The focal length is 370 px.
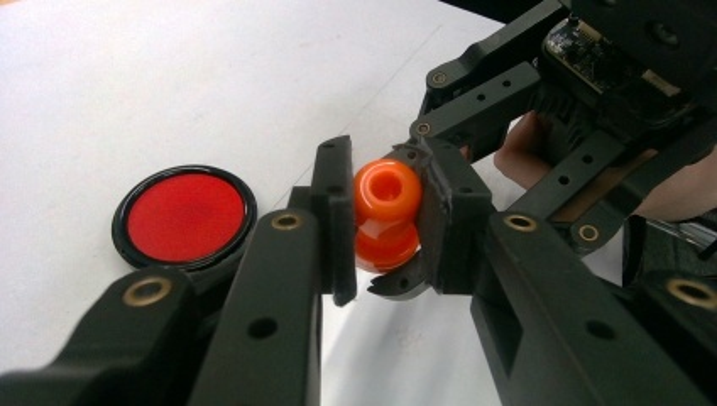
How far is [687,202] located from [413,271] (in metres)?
0.126

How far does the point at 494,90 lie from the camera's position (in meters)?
0.129

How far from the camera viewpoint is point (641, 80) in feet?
0.366

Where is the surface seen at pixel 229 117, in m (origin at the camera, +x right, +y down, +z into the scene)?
(-0.090, -0.059, 0.253)

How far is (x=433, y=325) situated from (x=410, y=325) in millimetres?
12

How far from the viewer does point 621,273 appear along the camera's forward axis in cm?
22.5

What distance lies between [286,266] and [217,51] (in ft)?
0.958

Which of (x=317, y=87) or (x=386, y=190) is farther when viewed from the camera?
(x=317, y=87)

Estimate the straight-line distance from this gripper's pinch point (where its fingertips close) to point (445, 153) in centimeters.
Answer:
2.3

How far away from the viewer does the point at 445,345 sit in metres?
0.177

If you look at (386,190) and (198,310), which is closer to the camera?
(198,310)

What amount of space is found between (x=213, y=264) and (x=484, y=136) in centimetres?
13.4

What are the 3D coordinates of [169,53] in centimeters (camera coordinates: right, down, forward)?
(-15.0, -11.9, 28.9)

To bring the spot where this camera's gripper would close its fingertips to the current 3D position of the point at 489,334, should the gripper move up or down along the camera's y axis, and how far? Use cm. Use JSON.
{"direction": "down", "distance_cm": 3.2}

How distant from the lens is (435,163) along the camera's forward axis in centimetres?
9.4

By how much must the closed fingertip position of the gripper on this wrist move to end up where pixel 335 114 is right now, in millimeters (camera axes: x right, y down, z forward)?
(-22, -62, 166)

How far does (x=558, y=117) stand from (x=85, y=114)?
0.270m

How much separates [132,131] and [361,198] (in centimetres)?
20.1

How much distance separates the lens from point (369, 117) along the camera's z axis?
27.8cm

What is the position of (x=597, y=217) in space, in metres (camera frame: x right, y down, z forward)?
(0.071, 0.004, 0.109)

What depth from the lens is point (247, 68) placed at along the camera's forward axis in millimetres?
293

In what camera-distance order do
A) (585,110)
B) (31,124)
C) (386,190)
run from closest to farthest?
(386,190), (585,110), (31,124)

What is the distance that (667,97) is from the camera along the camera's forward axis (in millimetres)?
109

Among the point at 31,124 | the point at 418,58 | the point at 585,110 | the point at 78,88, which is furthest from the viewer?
the point at 418,58

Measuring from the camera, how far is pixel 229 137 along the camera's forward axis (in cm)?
24.1

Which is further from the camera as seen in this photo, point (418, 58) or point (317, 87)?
point (418, 58)

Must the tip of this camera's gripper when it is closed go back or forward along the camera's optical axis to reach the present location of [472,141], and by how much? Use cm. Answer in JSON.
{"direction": "forward", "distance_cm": 3.5}
